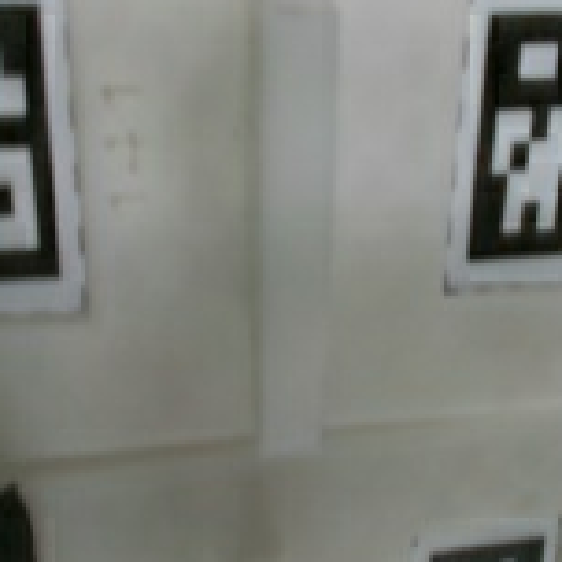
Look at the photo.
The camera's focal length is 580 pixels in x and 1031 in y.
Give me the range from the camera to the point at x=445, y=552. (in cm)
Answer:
Around 9.5cm
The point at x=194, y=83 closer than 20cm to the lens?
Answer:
Yes
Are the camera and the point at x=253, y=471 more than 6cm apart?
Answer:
Yes
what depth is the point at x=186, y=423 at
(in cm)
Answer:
Around 8.2cm
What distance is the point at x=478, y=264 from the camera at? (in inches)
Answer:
Around 3.2in
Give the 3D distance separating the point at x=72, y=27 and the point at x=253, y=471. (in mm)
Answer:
Around 42mm
